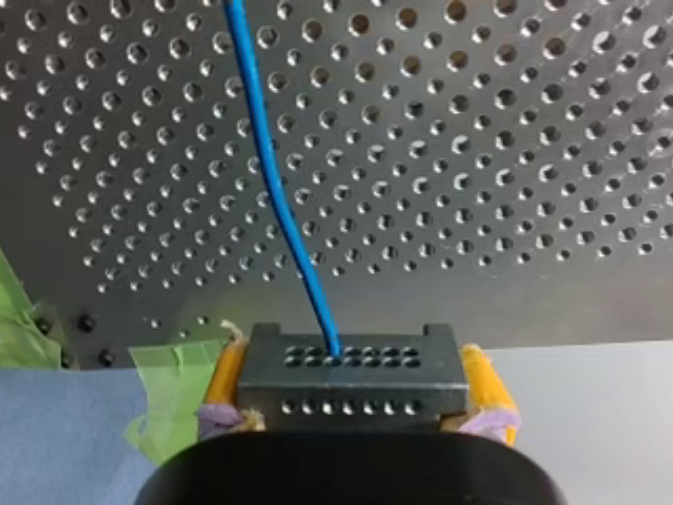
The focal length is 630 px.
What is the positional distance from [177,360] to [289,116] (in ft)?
0.618

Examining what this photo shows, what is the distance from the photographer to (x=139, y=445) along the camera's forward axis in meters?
0.383

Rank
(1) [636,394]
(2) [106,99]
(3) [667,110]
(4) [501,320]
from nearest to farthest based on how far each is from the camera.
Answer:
(3) [667,110], (2) [106,99], (4) [501,320], (1) [636,394]

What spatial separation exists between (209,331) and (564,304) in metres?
0.209

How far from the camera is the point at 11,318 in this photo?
0.398 metres

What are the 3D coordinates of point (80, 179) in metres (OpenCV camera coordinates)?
(-0.131, -0.037, 0.330)

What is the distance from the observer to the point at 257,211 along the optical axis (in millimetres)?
332

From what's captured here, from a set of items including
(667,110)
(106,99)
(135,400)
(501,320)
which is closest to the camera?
(667,110)

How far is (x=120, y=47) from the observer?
28.6 centimetres

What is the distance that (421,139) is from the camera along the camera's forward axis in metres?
0.300

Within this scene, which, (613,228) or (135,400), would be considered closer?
(613,228)

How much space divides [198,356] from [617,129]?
0.895ft

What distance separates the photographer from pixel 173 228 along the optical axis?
34.3 cm

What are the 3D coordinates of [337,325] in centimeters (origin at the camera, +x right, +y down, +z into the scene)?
(0.1, 4.3, 37.6)

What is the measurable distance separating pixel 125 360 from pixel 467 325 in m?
0.220

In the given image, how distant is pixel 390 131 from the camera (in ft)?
0.989

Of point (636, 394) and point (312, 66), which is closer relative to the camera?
point (312, 66)

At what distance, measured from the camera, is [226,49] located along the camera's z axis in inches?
11.18

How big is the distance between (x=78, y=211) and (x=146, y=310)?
73mm

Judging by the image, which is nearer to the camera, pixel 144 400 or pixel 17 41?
pixel 17 41

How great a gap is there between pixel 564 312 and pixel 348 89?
17.6cm

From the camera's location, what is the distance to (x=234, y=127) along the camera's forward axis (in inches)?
11.97

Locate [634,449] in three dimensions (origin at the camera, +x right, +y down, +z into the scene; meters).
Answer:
(0.219, 0.144, 0.460)
